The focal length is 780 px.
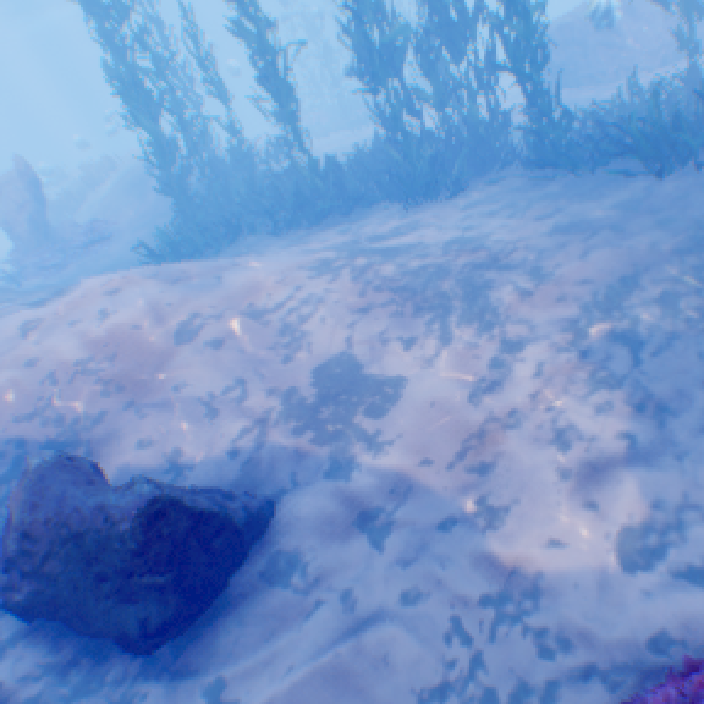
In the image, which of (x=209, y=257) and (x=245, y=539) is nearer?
(x=245, y=539)

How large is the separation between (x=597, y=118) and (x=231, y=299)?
7.66 meters

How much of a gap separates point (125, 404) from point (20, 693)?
309cm

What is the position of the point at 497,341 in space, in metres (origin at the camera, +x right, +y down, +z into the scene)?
(1.56, -0.10, 8.05)

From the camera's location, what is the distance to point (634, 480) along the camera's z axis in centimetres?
637

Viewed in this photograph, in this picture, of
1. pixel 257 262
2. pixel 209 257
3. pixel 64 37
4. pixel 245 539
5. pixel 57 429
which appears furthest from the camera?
pixel 64 37

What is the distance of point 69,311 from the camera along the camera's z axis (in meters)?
10.2

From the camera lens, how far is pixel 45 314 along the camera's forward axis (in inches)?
410

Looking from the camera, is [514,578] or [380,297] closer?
[514,578]

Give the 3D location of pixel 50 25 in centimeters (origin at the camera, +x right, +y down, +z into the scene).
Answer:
(-2412, -2657, 6925)

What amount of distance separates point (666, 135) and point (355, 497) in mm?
6291

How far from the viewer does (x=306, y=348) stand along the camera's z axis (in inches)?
350

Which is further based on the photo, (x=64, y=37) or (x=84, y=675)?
(x=64, y=37)

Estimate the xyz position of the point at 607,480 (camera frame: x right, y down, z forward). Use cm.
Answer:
(221, 111, 643)

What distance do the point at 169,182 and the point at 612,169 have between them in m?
9.60

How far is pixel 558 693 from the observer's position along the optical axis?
5325 millimetres

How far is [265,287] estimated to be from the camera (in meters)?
9.84

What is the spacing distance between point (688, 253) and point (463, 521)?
412 cm

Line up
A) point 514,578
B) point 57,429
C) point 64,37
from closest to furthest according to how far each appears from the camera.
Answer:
1. point 514,578
2. point 57,429
3. point 64,37

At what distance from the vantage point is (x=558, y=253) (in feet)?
29.5

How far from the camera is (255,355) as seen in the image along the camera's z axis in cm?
893

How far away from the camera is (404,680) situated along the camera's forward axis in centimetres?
569

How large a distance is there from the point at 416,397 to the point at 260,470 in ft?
5.57
